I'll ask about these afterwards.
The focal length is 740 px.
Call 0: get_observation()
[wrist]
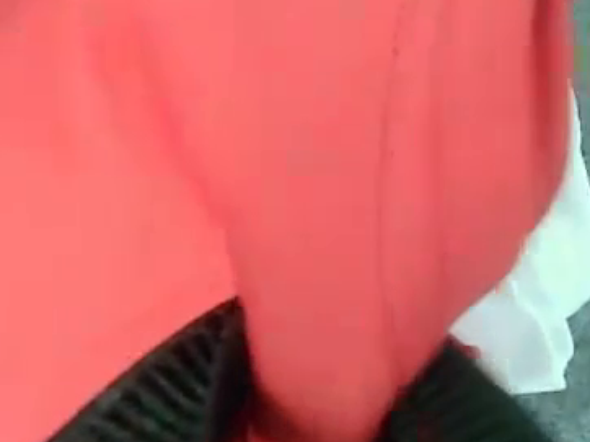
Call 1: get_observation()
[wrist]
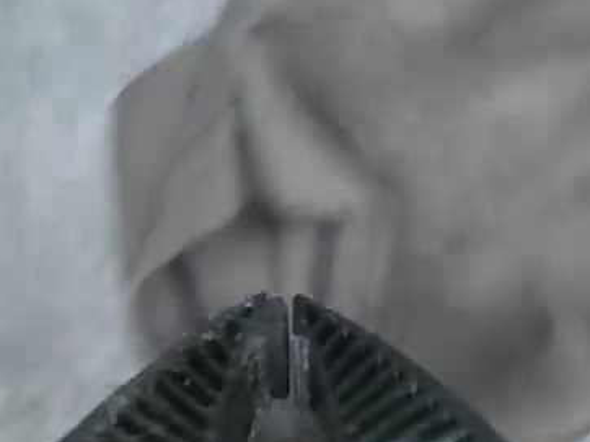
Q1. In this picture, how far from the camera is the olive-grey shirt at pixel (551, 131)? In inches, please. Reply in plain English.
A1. That's 6.1 in.

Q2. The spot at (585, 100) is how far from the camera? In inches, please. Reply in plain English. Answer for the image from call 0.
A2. 7.2 in from the camera.

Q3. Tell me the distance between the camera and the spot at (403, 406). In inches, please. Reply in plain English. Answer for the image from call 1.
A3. Estimated at 4.0 in.

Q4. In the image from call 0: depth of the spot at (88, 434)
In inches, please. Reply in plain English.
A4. The spot at (88, 434) sits about 3.8 in away.

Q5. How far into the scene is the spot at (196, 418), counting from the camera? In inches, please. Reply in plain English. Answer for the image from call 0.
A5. 4.0 in or so.

